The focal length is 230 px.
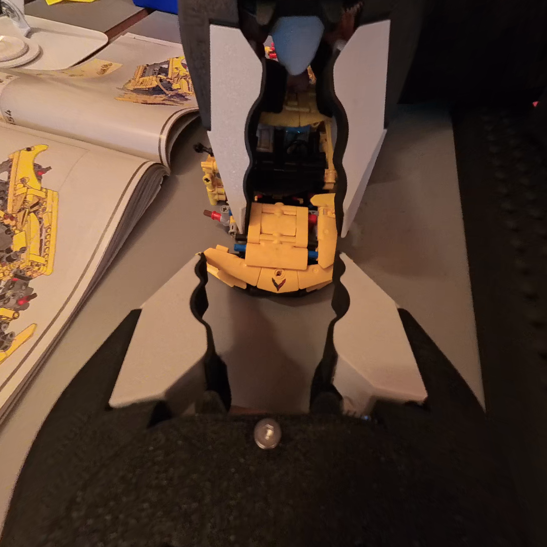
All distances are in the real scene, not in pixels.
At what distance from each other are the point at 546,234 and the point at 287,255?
0.755 ft

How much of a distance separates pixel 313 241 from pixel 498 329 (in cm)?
14.8

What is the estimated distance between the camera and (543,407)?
0.445ft

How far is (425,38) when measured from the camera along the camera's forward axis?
22.7cm

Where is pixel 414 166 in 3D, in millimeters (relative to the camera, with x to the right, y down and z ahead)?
(158, -119, 256)

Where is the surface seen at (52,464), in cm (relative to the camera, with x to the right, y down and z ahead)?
(-4.6, 4.0, 4.8)

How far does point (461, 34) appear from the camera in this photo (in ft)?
0.73

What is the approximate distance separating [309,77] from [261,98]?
0.326ft

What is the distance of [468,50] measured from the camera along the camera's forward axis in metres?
0.23

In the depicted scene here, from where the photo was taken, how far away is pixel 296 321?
16.7cm

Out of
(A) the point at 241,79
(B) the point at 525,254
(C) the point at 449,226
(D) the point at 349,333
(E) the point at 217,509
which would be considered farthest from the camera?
(C) the point at 449,226

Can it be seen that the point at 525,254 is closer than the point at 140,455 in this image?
No

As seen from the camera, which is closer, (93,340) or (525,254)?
(93,340)

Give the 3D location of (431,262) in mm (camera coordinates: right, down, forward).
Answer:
(137, -9, 199)

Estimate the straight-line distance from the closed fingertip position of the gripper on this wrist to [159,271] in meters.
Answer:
0.09

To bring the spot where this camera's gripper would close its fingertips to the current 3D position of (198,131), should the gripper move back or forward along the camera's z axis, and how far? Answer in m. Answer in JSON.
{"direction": "forward", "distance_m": 0.104}

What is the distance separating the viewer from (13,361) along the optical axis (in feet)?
0.46

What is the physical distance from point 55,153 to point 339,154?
225mm

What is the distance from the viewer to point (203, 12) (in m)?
0.10

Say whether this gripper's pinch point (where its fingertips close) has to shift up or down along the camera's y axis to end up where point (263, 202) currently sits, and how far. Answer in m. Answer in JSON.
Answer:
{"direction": "up", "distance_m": 0.038}

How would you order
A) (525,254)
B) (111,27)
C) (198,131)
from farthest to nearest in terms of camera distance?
(111,27) → (198,131) → (525,254)

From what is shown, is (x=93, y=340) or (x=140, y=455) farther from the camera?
(x=93, y=340)

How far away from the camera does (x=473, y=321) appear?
0.18 m

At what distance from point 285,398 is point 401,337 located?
95 mm

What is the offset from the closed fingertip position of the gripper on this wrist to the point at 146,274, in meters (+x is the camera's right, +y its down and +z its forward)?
(-0.097, 0.015, 0.022)

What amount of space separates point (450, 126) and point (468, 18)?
0.11 meters

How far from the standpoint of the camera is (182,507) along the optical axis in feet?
0.13
